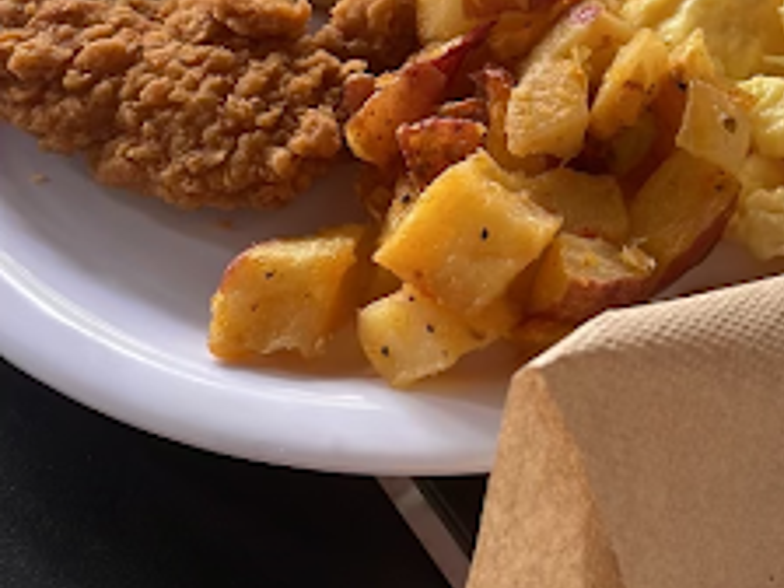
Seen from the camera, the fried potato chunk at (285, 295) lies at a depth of 368 mm.
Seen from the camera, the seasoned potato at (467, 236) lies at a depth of 358 mm.
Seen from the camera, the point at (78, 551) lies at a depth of 345 mm.
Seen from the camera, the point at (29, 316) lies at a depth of 363 mm.
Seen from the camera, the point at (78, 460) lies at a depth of 358 mm.
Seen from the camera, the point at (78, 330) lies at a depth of 363 mm.
